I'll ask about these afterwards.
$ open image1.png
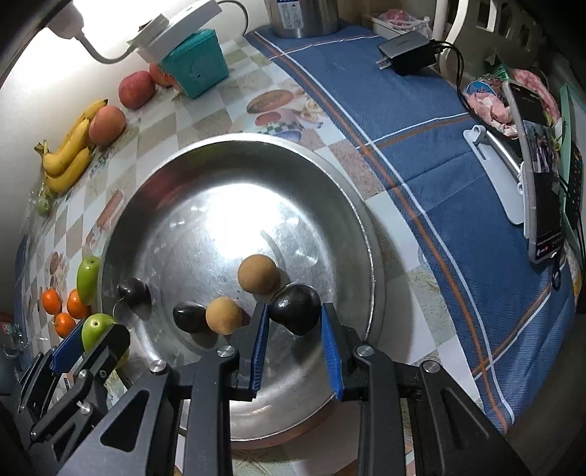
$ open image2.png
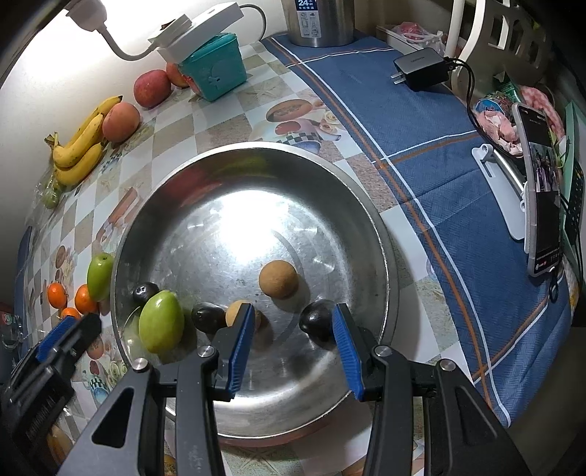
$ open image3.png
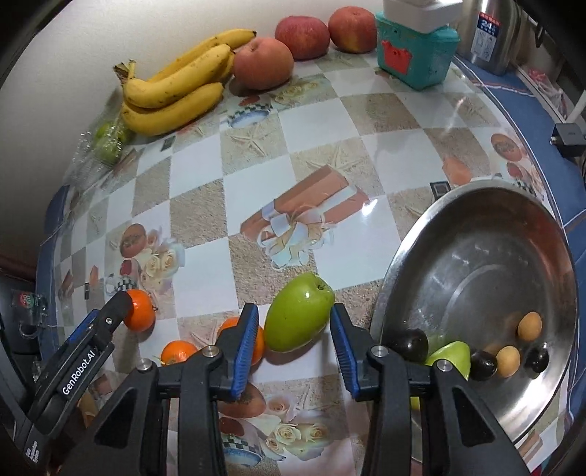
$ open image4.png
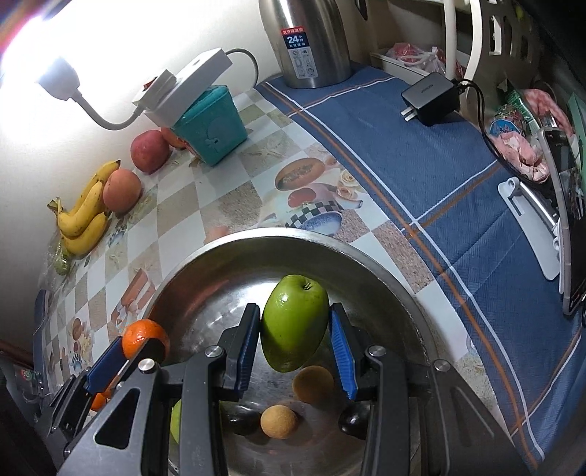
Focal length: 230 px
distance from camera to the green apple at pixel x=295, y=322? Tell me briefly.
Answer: Looks like 10.3 cm.
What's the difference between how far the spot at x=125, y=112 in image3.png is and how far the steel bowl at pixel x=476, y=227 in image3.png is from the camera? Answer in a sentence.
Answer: I'd say 7.6 cm.
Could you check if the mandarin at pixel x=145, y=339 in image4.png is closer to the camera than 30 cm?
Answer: Yes.
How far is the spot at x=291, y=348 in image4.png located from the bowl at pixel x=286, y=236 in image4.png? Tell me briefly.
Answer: Roughly 7.8 cm in a straight line.
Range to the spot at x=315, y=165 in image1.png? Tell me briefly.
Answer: About 14.1 cm from the camera.
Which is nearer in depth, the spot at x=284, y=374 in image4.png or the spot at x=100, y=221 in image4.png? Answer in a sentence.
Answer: The spot at x=284, y=374 in image4.png is closer to the camera.
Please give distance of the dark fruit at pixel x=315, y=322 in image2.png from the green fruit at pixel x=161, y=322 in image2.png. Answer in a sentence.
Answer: I get 11.5 cm.
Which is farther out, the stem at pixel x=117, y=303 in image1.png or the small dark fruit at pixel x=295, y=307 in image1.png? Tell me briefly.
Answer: Probably the stem.
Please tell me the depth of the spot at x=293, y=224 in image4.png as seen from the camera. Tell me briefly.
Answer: 19.6 cm or so.
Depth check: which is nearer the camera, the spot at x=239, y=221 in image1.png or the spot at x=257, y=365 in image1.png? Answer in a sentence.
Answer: The spot at x=257, y=365 in image1.png is the nearer one.
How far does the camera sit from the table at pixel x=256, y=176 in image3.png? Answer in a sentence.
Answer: Its depth is about 19.3 cm.
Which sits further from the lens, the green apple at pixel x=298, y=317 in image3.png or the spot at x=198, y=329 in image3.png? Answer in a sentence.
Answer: The spot at x=198, y=329 in image3.png, it's more distant.
